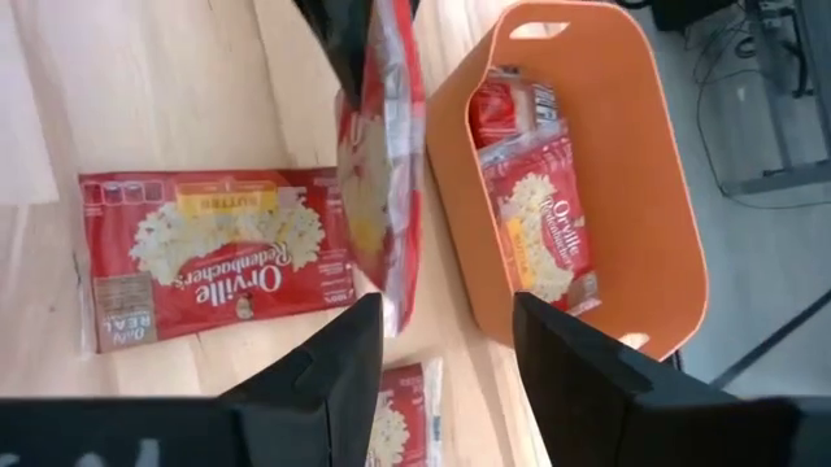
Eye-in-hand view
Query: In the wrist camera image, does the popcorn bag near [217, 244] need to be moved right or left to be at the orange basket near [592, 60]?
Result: Right
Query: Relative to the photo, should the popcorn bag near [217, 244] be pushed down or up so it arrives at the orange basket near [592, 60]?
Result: Up
